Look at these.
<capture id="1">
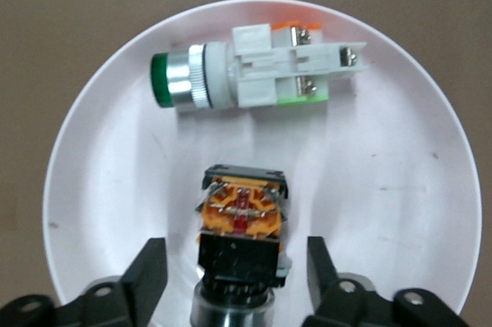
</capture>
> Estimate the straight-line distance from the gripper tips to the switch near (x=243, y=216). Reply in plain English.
1.3 in away.
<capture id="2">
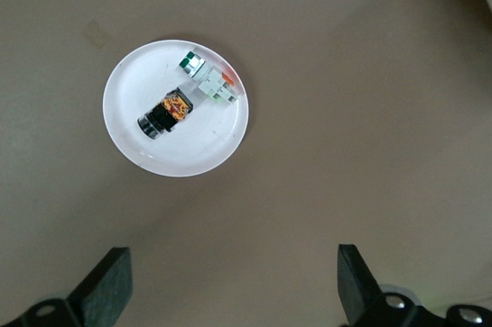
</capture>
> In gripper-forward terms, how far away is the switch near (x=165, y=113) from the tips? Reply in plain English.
It's 11.3 in.
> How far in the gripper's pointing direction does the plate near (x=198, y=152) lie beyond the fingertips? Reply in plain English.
Roughly 12.9 in.
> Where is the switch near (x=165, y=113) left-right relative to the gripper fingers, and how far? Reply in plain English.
It comes to 4.3 in left.
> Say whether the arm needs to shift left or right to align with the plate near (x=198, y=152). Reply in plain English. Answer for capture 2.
My answer: left.
